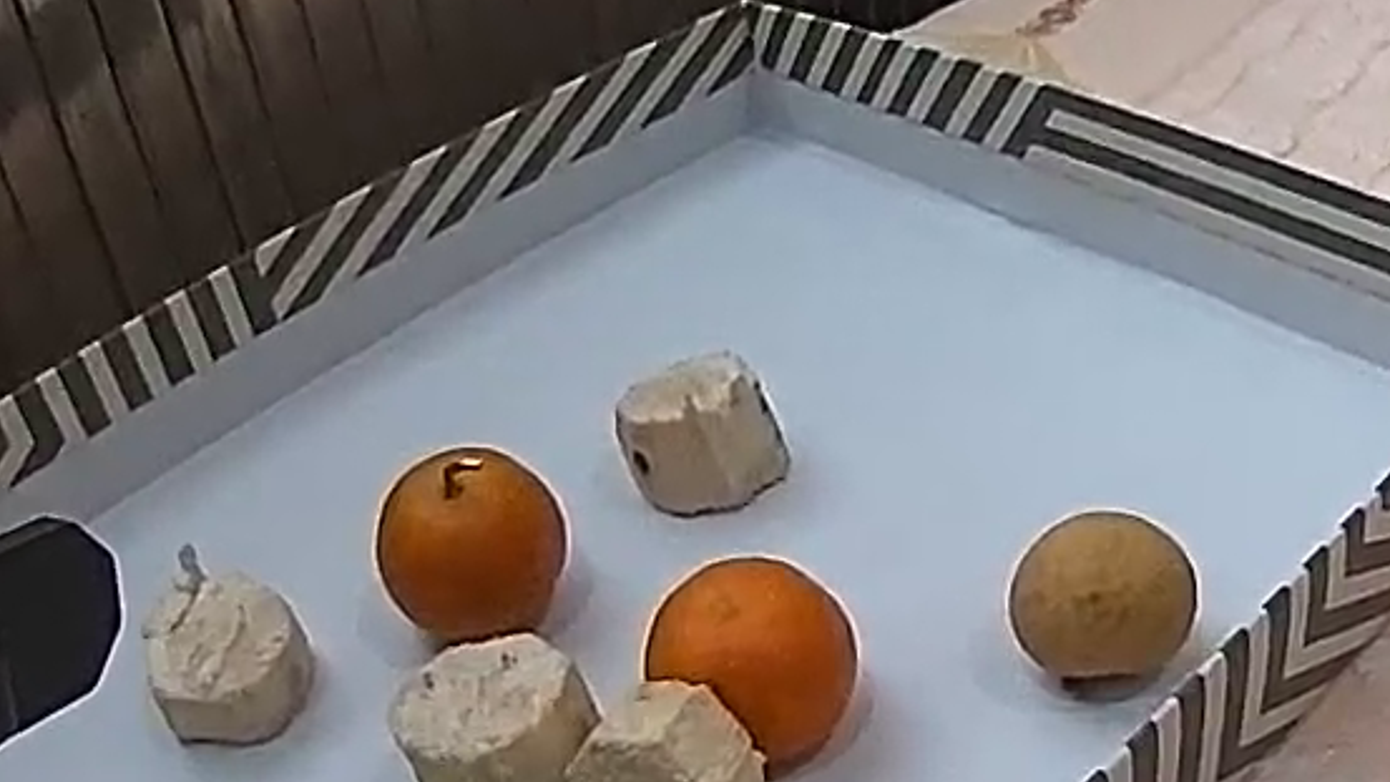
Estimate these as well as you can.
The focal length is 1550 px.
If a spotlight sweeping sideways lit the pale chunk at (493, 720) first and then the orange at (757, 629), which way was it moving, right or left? Right
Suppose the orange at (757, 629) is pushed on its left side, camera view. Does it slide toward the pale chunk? No
